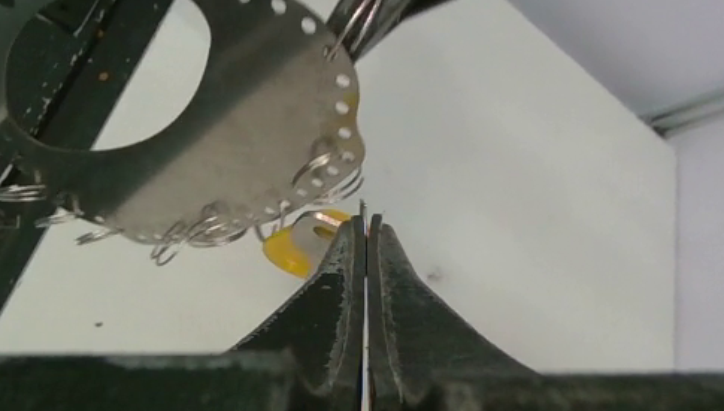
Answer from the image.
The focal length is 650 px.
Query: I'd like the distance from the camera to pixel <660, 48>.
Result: 84.4 cm.
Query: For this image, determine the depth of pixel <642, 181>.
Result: 85.1 cm.
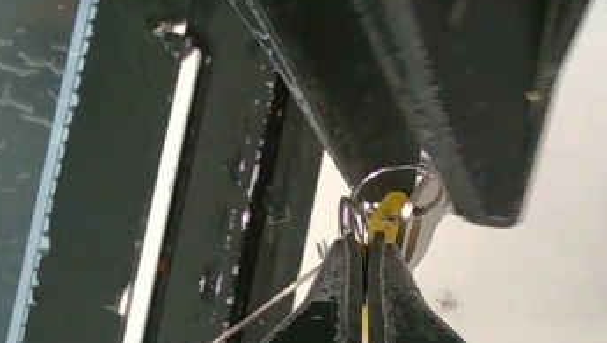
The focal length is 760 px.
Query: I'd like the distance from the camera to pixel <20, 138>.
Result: 47.6 cm.
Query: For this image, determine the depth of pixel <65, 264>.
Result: 46.5 cm.
